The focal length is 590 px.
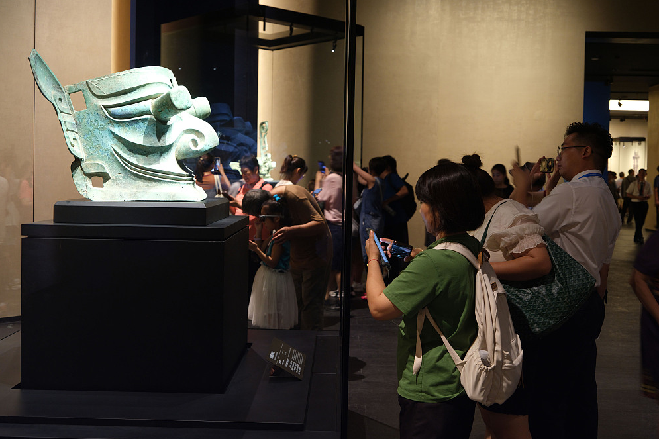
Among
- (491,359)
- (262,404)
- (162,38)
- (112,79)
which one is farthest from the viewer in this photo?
(162,38)

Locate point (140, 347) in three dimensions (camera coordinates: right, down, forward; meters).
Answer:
(-0.73, 0.50, 2.30)

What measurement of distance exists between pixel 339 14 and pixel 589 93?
4.60m

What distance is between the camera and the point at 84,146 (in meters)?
2.61

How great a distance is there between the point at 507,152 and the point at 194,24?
411 cm

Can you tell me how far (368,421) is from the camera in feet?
10.1

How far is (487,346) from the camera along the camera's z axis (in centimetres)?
157

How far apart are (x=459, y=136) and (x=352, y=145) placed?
205 inches

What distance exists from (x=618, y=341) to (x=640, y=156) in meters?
1.52

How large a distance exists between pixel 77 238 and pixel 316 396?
43.9 inches

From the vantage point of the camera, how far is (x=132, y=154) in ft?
8.75

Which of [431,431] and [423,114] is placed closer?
[431,431]

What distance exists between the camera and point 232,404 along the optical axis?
220 cm

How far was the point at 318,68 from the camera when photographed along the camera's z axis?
10.8ft

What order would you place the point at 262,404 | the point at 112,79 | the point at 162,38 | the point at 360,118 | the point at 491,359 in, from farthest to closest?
the point at 360,118 > the point at 162,38 > the point at 112,79 > the point at 262,404 > the point at 491,359

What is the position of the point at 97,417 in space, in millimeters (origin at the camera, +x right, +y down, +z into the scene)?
(-798, 680, 2033)

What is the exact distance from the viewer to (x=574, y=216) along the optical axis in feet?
7.38

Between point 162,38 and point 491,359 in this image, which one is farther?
point 162,38

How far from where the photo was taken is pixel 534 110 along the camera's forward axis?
6.73 meters

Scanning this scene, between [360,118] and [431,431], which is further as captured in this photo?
[360,118]

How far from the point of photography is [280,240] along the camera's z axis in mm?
3362

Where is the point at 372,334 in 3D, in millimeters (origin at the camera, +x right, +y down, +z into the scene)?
(351, 935, 4846)

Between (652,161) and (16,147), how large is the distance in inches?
190
